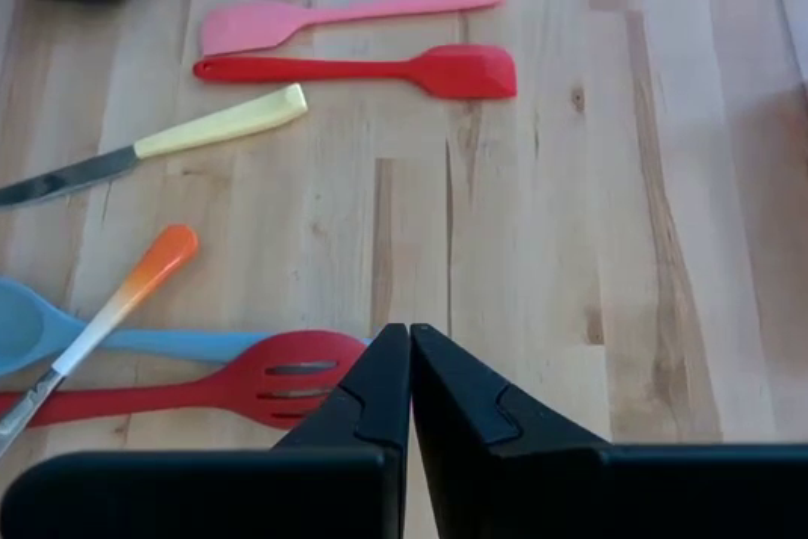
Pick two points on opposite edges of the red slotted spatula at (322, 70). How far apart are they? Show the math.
Real span ≈ 20.7 cm
Edge pixels: (194, 70), (514, 70)
Apparent span = 514 - 194 = 320 px
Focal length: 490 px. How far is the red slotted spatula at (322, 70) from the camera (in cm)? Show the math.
Depth = focal length · real span / apparent span = 490 · 20.7 / 320 = 31.7 cm
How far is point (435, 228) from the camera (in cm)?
29.4
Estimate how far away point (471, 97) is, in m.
0.312
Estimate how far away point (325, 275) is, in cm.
28.9
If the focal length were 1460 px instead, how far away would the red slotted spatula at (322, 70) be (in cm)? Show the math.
Depth = focal length · real span / apparent span = 1460 · 20.7 / 320 = 94.4 cm
